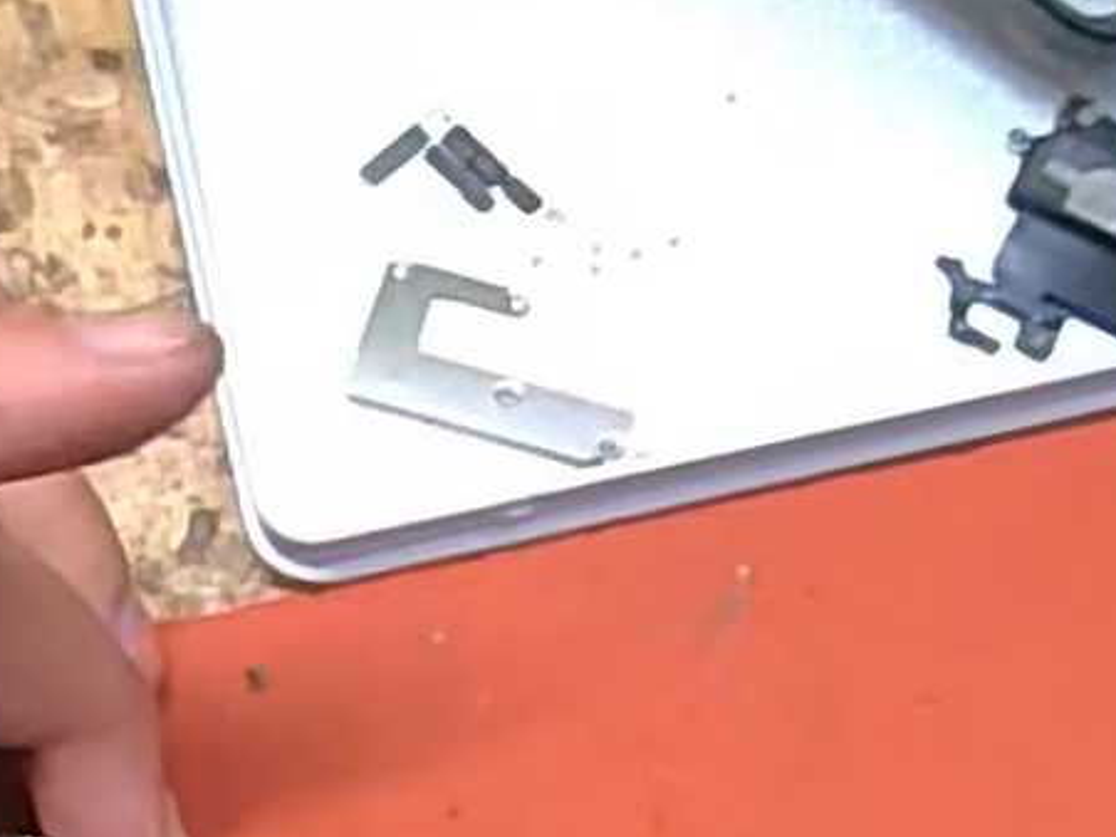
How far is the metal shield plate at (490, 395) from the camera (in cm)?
24.5
